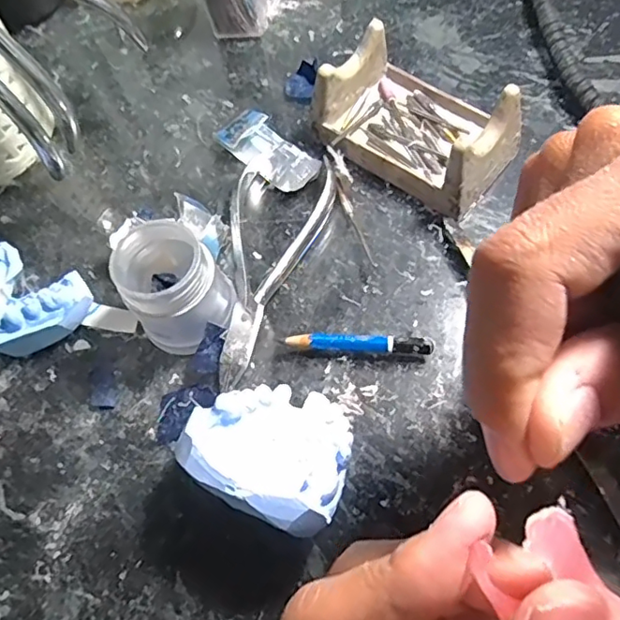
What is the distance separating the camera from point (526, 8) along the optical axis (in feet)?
1.088

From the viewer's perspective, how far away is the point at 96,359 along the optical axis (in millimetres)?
265

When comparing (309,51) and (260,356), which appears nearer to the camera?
(260,356)

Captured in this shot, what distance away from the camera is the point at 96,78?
0.347 meters

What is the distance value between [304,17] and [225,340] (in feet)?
0.746

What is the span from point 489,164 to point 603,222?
19.2cm

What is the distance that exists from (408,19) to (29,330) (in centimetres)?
28.3

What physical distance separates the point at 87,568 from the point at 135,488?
0.032 metres

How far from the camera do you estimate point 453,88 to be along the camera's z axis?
0.317m

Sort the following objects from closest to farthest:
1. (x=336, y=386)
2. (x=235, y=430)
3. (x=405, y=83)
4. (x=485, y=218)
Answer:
(x=235, y=430) < (x=336, y=386) < (x=485, y=218) < (x=405, y=83)

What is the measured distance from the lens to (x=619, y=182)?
0.093 meters

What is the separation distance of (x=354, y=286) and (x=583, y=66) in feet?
0.633

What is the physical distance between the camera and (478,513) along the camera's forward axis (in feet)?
0.324

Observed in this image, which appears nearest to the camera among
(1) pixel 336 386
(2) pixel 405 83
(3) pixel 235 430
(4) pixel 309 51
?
(3) pixel 235 430

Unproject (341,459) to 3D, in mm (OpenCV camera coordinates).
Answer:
(12, 56, 213)

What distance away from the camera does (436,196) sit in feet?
0.892

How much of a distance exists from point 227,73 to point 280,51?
3.6 cm

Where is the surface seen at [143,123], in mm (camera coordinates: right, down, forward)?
(-96, -109, 328)

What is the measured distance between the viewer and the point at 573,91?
29.5cm

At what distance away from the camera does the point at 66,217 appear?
0.997 feet

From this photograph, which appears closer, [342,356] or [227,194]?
[342,356]

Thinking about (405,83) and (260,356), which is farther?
(405,83)

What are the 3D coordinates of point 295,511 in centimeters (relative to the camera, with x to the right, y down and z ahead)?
(-0.4, 6.7, 19.0)
